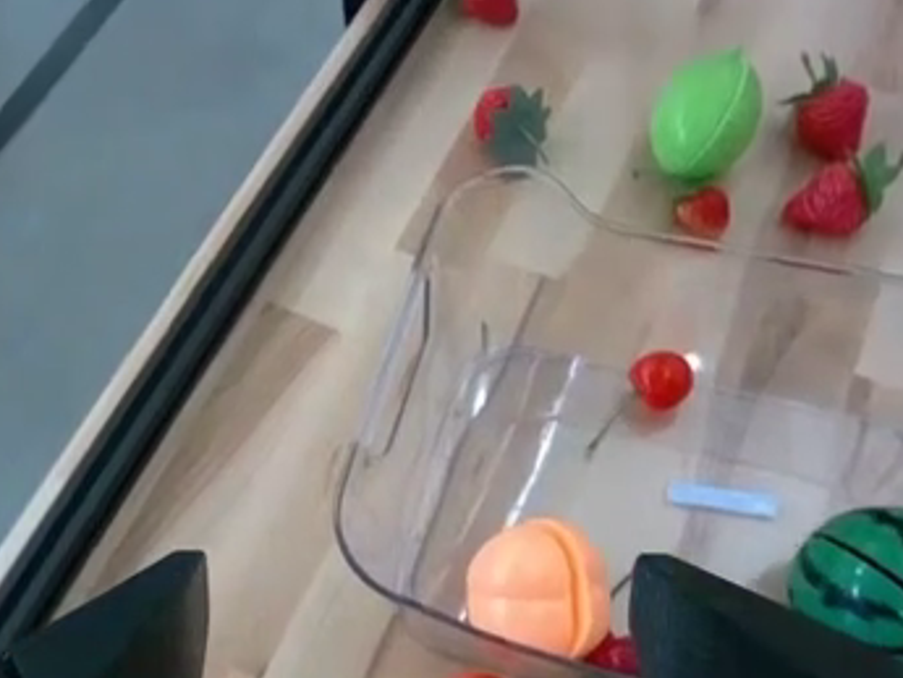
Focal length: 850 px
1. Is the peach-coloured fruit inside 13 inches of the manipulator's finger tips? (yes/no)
yes
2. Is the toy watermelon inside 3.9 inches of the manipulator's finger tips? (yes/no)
no
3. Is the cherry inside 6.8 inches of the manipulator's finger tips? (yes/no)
no
